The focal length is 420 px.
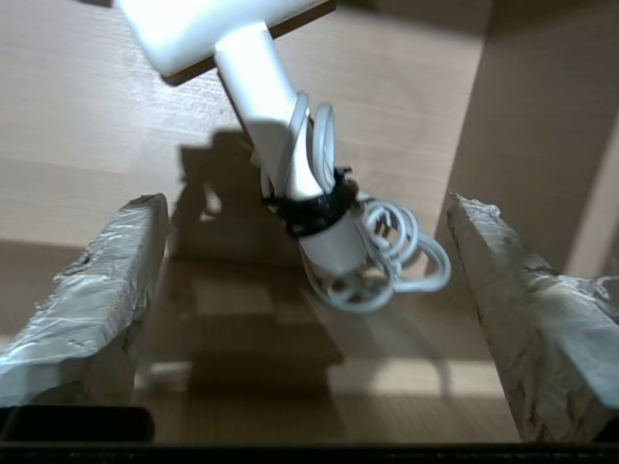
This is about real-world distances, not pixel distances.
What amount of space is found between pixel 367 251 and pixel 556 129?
0.390 feet

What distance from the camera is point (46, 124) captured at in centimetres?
24.3

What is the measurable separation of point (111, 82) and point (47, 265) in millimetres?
119

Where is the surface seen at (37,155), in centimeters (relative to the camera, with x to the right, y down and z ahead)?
(-17.2, -4.9, 24.7)

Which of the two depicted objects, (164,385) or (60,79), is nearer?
(164,385)

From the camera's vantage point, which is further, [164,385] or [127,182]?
[127,182]

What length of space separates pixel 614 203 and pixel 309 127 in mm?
150

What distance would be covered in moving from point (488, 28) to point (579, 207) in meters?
0.145

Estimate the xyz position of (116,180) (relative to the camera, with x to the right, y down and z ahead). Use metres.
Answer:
(-0.128, -0.034, 0.263)

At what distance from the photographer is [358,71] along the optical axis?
276 mm

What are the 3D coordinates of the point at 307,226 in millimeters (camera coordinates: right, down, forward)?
(-2, -3, 225)

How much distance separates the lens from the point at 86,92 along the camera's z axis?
24.2 cm

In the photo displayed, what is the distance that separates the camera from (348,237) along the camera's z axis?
0.230 m

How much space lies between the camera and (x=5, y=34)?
0.730 feet

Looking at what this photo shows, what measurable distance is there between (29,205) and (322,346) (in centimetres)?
20.8

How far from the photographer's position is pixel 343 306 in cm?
25.2

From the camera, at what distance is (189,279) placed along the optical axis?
25.8cm

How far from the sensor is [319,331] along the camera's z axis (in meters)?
0.225

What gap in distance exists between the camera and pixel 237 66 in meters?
0.205

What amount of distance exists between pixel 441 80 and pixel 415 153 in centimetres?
5.2
